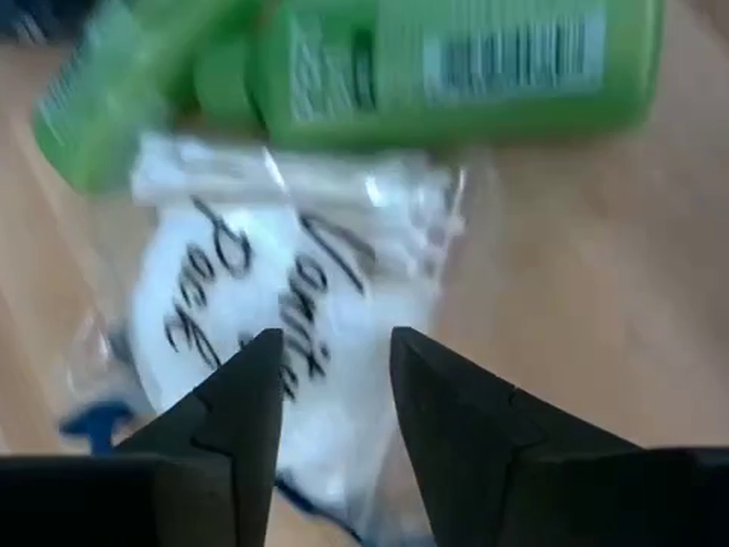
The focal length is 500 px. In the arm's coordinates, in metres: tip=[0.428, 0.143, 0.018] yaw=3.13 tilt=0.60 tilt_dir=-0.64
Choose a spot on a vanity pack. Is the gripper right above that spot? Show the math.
Vanity pack: at (327, 398)
Going straight down, the gripper lands at: (349, 354)
Offset right in the picture ~ -0.006 m
Offset up in the picture ~ -0.011 m
Picture right, in the arm's axes = (cos(yaw), sin(yaw)) = (cos(3.13), sin(3.13)) = (-1.000, 0.012)
Picture up, in the arm's axes = (-sin(yaw), cos(yaw)) = (-0.012, -1.000)
Move = offset right * picture right + offset up * picture up = -0.006 * (-1.000, 0.012) + (-0.011) * (-0.012, -1.000) = (0.006, 0.011) m
New position = tip + move = (0.428, 0.143) + (0.006, 0.011) = (0.434, 0.154) m
Length of the move = sqrt(0.006**2 + 0.011**2) = 0.013 m
Lined up (within 0.02 m)? 0.013 < 0.02, so yes
